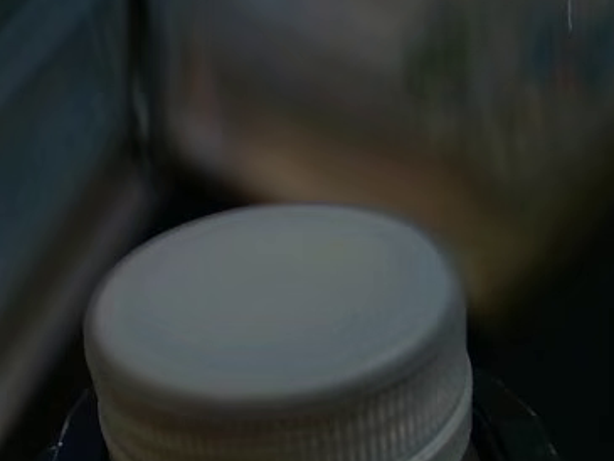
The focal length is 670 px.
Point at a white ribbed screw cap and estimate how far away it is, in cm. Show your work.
Position in the image: (280, 360)
Edges: (99, 398), (466, 361)
Span in pixels = sqrt((466 - 99)^2 + (398 - 361)^2) = 369 px
Real span ≈ 3.6 cm
Distance = focal length * real span / span in pixels = 670 * 3.6 / 369 = 6.5 cm
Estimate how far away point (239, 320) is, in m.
0.065
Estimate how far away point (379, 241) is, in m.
0.075
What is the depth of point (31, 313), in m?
0.618
